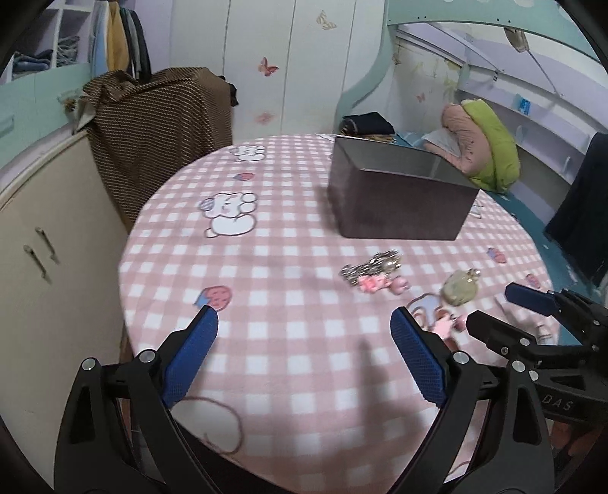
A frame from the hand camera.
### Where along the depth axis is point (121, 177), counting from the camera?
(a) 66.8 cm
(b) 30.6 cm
(a)

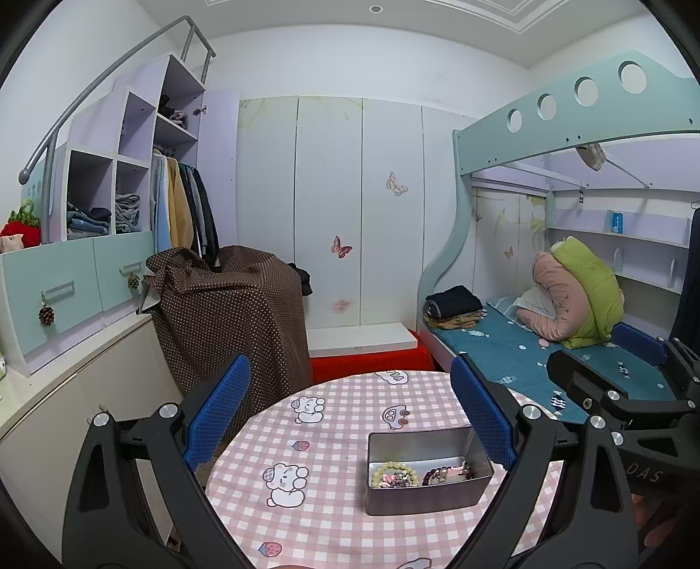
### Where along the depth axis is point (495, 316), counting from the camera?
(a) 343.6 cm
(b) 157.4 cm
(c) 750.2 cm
(b)

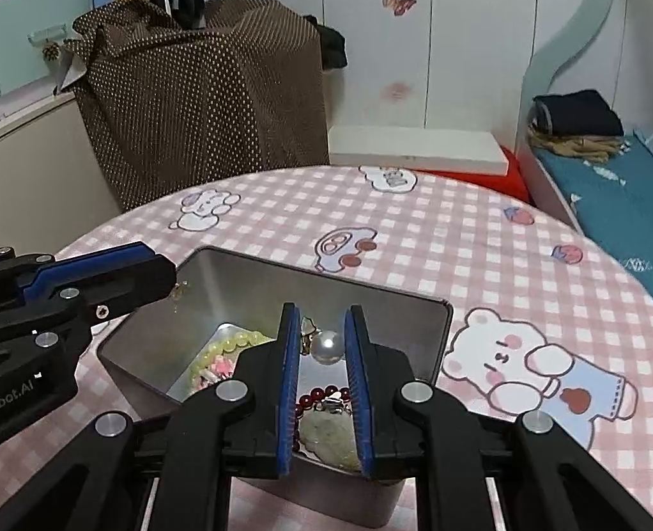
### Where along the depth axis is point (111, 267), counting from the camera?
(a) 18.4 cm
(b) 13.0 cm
(b)

